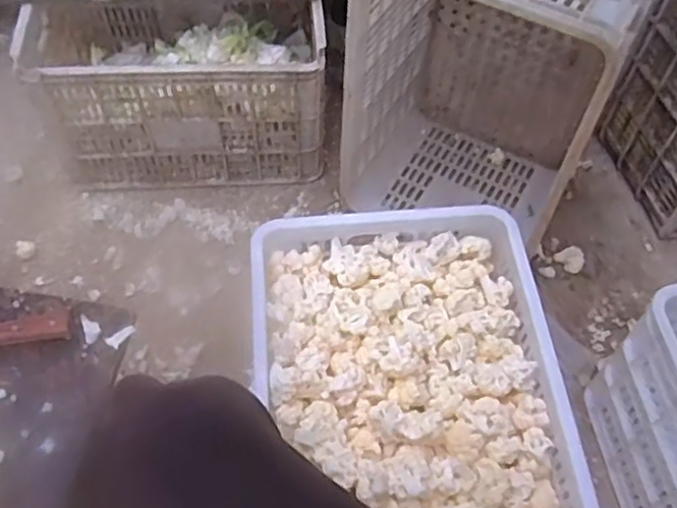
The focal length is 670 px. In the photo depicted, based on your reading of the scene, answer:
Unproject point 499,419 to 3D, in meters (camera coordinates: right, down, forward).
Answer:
(0.192, 0.200, 0.804)

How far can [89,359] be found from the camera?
0.78 meters

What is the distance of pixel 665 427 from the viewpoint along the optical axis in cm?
86.4

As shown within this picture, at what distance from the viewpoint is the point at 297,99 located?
1.16 meters

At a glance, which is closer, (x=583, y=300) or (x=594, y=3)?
(x=594, y=3)

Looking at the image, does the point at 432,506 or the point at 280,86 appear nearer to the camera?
the point at 432,506

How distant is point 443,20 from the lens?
1238 mm

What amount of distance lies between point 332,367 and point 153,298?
1.505 ft

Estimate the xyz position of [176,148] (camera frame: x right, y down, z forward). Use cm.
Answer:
(-30.0, -19.4, 124.4)

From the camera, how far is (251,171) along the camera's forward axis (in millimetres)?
1315

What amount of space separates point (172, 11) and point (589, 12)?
87.4 centimetres

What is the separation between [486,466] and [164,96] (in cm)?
78.7

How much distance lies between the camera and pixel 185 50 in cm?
124.7

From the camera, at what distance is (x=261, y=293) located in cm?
84.2

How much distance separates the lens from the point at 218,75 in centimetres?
112.0

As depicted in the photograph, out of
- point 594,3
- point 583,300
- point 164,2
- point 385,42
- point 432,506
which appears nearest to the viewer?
point 432,506

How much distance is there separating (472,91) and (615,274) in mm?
444

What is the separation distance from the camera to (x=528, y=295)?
863 mm

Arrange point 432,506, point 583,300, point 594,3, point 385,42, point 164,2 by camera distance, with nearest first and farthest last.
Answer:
1. point 432,506
2. point 594,3
3. point 385,42
4. point 583,300
5. point 164,2

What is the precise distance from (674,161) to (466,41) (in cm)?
42.8

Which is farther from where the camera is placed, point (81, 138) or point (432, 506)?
point (81, 138)

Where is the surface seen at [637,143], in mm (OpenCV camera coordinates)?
(572, -211, 1295)

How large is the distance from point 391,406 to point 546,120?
761 mm
